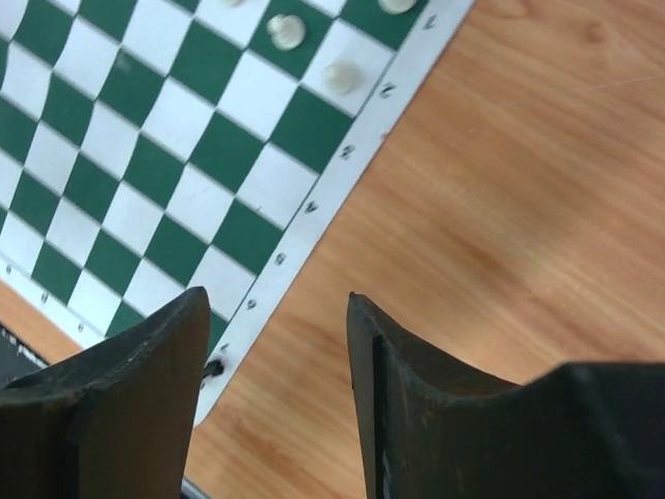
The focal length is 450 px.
Which is farther out, point <559, 104> or point <441, 369>? Use a full sentence. Seen from the camera, of point <559, 104> and point <441, 369> the further one is point <559, 104>.
Guess how far point <148, 334> is from the lens. Use a full sentence. The camera is separated from point <148, 334> by 10.2 cm.
What's nearer the camera in this picture, point <4, 424> or point <212, 443>? Use a full sentence. Of the two, point <4, 424> and point <212, 443>, the one nearest the camera is point <4, 424>.
Is point <84, 479> in excess of 4.6 cm from the lens? yes
Could you estimate how far point <220, 49> is from the camera? Use a full sentence. The photo places point <220, 49> at a depth of 24.6 cm.
